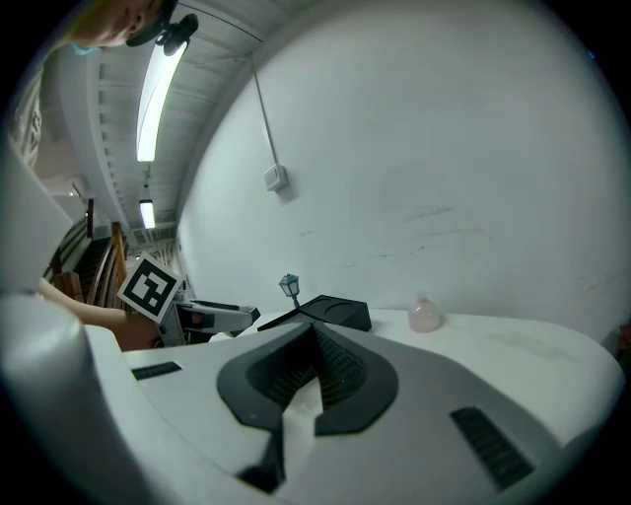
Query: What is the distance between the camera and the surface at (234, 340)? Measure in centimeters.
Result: Around 7.3 cm.
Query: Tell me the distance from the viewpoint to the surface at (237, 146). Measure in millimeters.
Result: Around 749 mm.
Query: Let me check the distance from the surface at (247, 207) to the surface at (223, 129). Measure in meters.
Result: Around 0.763 m.
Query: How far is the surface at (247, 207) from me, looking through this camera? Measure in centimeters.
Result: Around 76.7 cm.
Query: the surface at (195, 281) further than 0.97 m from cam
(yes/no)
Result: Yes.
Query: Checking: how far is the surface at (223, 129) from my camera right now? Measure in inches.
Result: Around 32.8 in.
